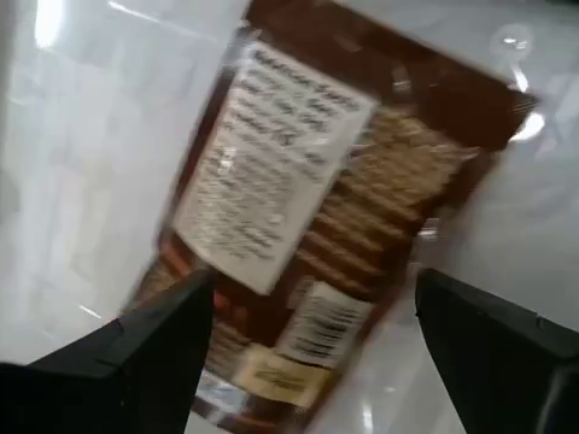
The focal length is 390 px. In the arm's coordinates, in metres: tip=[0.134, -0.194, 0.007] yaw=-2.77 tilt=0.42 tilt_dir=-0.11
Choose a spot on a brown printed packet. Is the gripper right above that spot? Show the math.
Brown printed packet: pixel (310, 217)
Spot straight below the gripper: (327, 275)
Offset right in the picture ≈ -0.006 m
Offset up in the picture ≈ 0.016 m
Picture right, in the arm's axes = (cos(yaw), sin(yaw)) = (cos(-2.77), sin(-2.77)) = (-0.932, -0.363)
Picture up, in the arm's axes = (-sin(yaw), cos(yaw)) = (0.363, -0.932)
Move = offset right · picture right + offset up · picture up = -0.006 · (-0.932, -0.363) + 0.016 · (0.363, -0.932) = (0.011, -0.013) m
Goal = tip + move = (0.134, -0.194) + (0.011, -0.013) = (0.145, -0.207) m
Distance to move = √(0.011² + (-0.013)²) = 0.017 m
Lined up (within 0.02 m)? 0.017 < 0.02, so yes
